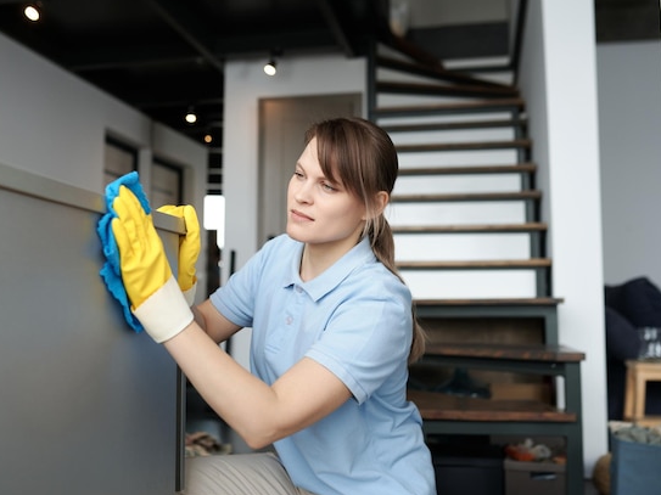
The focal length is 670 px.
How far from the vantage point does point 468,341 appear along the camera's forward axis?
3.42 metres

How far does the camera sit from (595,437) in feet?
9.28

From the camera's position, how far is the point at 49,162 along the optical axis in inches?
195

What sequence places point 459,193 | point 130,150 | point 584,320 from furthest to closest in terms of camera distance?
point 130,150 > point 459,193 > point 584,320

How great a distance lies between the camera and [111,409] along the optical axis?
2.72 ft

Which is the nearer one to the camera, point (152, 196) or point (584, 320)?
point (584, 320)

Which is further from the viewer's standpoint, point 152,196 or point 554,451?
point 152,196

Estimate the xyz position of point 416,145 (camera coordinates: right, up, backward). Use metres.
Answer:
(0.55, 0.65, -4.22)

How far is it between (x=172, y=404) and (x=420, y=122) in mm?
3928

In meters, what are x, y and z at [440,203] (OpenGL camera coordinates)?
(0.68, 0.27, -4.13)

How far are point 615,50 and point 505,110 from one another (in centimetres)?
203

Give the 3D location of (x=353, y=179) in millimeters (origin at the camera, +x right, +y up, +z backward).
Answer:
(40, 117, -1145)

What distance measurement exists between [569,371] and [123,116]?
16.1 ft

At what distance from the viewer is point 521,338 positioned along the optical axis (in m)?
3.38

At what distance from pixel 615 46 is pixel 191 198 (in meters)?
4.56

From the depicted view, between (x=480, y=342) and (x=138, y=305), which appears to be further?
(x=480, y=342)

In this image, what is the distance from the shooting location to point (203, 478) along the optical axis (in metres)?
1.19

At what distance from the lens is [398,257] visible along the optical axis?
3.95m

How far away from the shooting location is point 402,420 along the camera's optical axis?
1248 millimetres

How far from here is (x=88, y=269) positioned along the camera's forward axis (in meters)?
0.79

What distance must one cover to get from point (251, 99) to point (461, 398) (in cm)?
336

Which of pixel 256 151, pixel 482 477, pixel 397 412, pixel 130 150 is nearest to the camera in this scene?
pixel 397 412

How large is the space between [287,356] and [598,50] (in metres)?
5.68
